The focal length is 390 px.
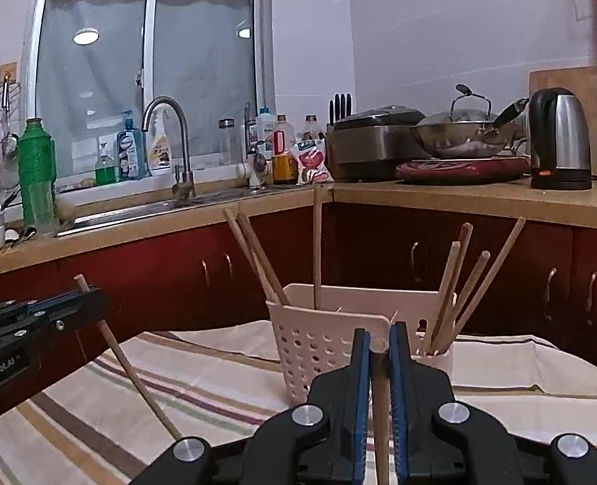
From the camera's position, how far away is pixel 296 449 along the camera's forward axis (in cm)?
7.0

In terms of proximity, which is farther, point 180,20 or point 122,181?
point 180,20

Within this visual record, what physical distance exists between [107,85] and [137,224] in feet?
3.098

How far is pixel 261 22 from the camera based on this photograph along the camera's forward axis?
5.300 feet

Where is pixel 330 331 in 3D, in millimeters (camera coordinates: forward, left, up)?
(355, -29, -84)

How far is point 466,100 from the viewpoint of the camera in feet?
2.875

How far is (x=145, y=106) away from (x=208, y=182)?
433 millimetres

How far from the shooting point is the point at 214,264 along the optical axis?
97.2cm

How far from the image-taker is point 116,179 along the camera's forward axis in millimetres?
1348

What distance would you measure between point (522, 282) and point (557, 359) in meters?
0.225

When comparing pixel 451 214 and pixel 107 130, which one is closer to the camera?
pixel 451 214

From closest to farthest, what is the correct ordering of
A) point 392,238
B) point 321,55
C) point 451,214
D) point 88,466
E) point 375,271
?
point 88,466 → point 451,214 → point 392,238 → point 375,271 → point 321,55

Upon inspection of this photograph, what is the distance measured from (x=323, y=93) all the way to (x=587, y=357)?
1.563 metres

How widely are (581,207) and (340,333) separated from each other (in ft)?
1.529

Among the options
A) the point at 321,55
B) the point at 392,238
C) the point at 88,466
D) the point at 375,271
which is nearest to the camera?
the point at 88,466

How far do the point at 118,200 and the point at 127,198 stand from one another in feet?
0.119

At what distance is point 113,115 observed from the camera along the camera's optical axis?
1.436 metres

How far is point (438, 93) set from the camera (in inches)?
54.01

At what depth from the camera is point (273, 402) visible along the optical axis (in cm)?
45.2

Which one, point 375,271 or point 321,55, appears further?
point 321,55

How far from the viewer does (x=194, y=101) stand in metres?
1.601

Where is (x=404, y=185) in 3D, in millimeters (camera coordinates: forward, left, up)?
(987, -281, 153)

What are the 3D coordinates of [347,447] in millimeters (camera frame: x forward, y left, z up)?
(73, -9, -43)
